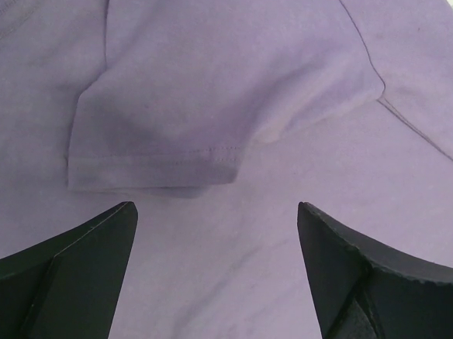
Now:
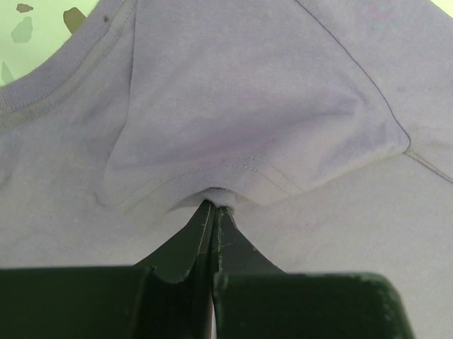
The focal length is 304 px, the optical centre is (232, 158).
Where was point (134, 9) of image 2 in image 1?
out of view
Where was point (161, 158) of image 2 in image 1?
[148, 107]
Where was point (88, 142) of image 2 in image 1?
[52, 89]
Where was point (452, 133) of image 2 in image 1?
[413, 80]
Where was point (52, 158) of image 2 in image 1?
[0, 111]
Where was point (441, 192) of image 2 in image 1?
[401, 135]
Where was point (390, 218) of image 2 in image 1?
[363, 162]
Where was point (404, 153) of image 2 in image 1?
[377, 100]
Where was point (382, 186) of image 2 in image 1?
[357, 131]
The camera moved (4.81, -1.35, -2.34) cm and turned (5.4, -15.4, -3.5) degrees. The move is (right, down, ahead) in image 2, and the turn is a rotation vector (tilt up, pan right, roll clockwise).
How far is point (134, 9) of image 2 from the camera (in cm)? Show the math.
In image 1: out of view, so can't triangulate
Depth by eye ~ 18.4 cm
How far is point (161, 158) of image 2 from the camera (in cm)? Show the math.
In image 1: (148, 107)
Lens distortion: small
Without the rotation = (148, 107) rotated by (-5.4, 15.4, 3.5) degrees = (234, 135)
Parallax in x = 234 - 161 = 73 px
Pixels from centre = 234 - 232 = 2 px
Depth = (focal length * move right - pixels from centre * move ahead) / parallax = (304 * 4.81 - 2 * (-2.34)) / 73 = (1462.24 - (-4.68)) / 73 = 1466.92 / 73 = 20.1 cm
